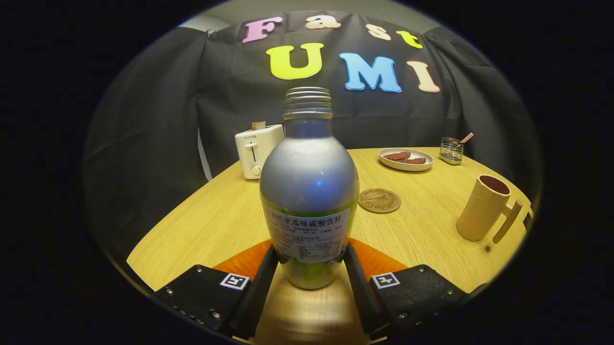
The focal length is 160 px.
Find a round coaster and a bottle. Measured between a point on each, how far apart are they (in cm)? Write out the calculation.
Round coaster: pixel (378, 200), depth ≈ 30.9 cm
Bottle: pixel (308, 175), depth ≈ 7.6 cm
Offset across the image ≈ 15.2 cm
Depth offset = 30.9 - 7.6 = 23.3 cm
Straight-line distance = √(offset across the image² + depth offset²) = √(15.2² + 23.3²) = 27.8 cm
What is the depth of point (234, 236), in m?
0.245
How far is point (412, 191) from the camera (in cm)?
32.4
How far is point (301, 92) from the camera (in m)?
0.076
